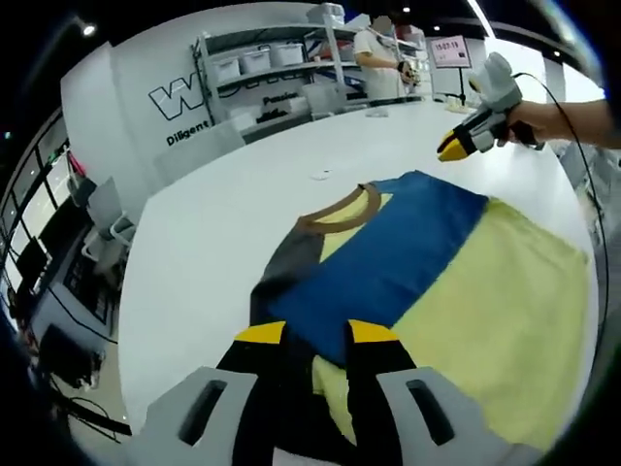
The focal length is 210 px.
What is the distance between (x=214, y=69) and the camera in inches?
50.86

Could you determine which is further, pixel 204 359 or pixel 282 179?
pixel 282 179

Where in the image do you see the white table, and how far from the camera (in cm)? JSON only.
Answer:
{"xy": [213, 243], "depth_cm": 29.5}

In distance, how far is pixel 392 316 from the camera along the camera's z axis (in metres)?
0.153

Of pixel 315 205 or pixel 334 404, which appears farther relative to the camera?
pixel 315 205

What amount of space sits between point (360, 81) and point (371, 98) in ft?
7.108

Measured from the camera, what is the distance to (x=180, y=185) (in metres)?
0.622

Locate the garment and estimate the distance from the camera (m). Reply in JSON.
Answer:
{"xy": [427, 282], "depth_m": 0.170}

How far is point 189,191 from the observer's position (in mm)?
530

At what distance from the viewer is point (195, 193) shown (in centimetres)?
50.2

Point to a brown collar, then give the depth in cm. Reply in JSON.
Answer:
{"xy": [340, 209], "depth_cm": 29.2}

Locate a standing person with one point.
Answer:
[380, 58]

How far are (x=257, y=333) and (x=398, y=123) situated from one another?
85.1 centimetres

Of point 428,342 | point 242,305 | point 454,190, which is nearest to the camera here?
point 428,342

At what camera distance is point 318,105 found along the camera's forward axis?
1934mm

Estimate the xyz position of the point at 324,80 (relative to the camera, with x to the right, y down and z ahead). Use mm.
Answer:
(143, -2285, 2472)

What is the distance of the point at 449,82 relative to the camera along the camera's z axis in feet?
9.113

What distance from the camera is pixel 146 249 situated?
33.2 cm

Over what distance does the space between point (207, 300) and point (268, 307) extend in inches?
3.66

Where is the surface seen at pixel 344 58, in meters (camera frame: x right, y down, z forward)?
(0.433, -2.513, 2.167)

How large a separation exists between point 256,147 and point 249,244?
1.980ft
